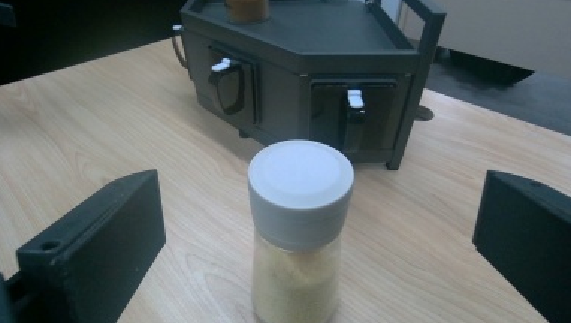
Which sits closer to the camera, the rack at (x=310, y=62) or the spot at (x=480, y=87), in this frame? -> The rack at (x=310, y=62)
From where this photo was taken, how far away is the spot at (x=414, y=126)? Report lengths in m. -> About 0.529 metres
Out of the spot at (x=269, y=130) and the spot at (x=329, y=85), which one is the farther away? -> The spot at (x=269, y=130)
